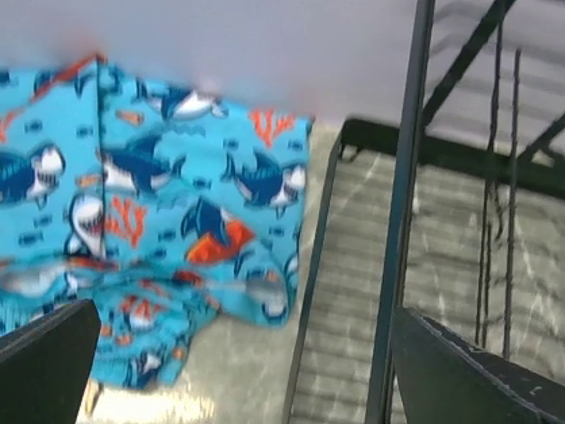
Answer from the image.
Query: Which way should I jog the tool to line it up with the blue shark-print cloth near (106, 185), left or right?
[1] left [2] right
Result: [1] left
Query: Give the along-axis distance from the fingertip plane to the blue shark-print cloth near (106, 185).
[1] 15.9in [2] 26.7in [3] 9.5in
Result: [3] 9.5in
